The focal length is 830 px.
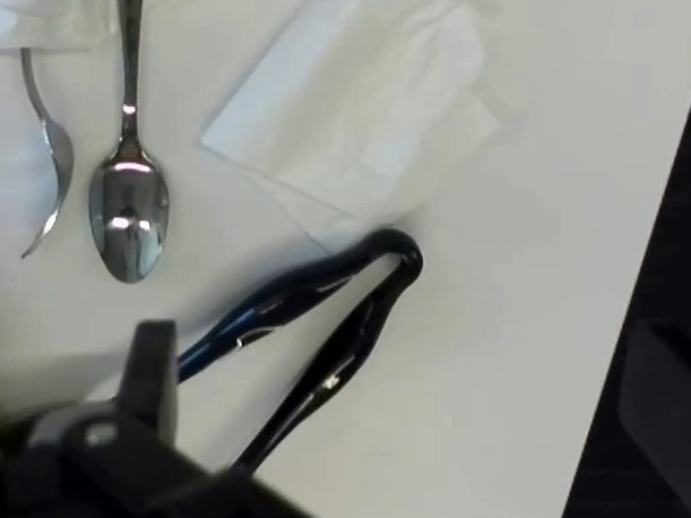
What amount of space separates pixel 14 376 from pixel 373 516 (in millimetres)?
238

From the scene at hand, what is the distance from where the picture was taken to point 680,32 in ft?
1.36

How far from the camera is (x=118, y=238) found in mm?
366

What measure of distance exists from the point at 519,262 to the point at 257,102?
0.17 meters

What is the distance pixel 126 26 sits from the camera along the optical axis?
0.34 m

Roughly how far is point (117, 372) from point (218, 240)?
0.09 metres

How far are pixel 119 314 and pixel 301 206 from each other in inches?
4.26

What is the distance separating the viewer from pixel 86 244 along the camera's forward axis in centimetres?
39.1

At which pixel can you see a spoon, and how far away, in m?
[130,209], 0.364 m

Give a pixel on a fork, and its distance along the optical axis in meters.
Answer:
[55,147], 0.361 meters

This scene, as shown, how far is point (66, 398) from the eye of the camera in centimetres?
43.0

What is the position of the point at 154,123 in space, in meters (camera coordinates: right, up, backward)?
(-0.087, 0.062, -0.371)

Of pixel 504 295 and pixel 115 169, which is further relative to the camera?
pixel 504 295

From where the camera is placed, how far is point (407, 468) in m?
0.51

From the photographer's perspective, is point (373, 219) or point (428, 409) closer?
point (373, 219)

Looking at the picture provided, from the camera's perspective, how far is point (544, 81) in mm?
408

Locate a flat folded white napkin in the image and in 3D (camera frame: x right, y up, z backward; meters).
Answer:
(364, 79), at (0.008, 0.082, -0.383)

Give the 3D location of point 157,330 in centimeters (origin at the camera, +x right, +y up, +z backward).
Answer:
(-3.4, -1.3, -14.7)

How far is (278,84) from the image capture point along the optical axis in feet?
1.23
